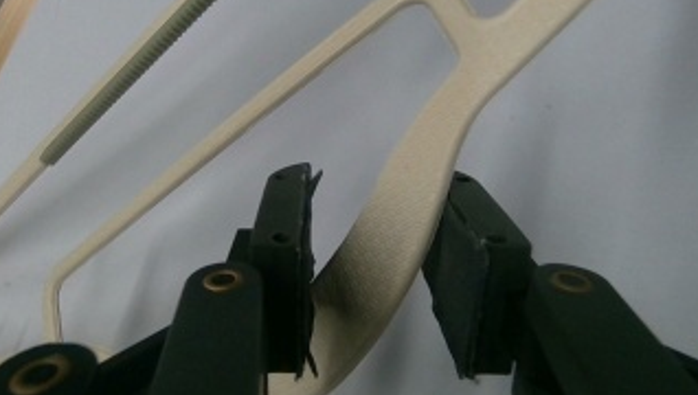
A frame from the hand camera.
camera-to-point (69, 102) distance:
9.0 inches.
Euclidean distance point (152, 253) to point (409, 60):
4.7 inches.
range delta point (152, 253) minus point (328, 295):
3.7 inches.
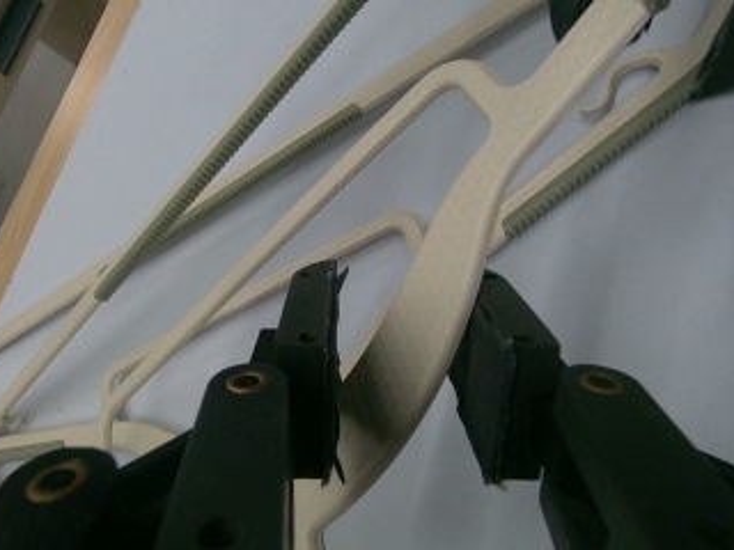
camera-to-point (186, 138) distance:
9.9 inches.
Euclidean distance point (521, 342) to point (145, 150):
9.8 inches.
range delta point (145, 150) minus point (315, 111):
1.9 inches.
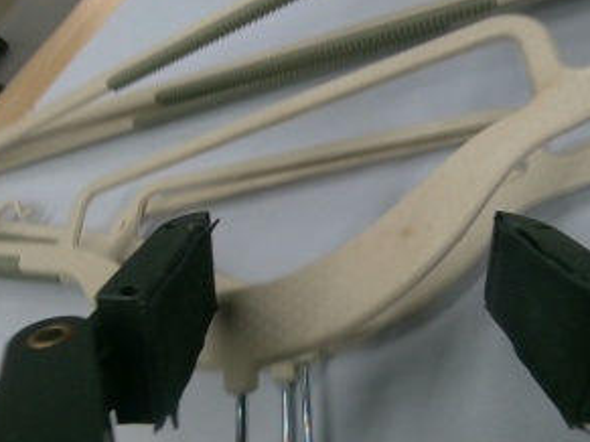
camera-to-point (288, 238) distance:
6.3 inches.
Euclidean distance point (116, 292) to point (88, 438):
1.0 inches.
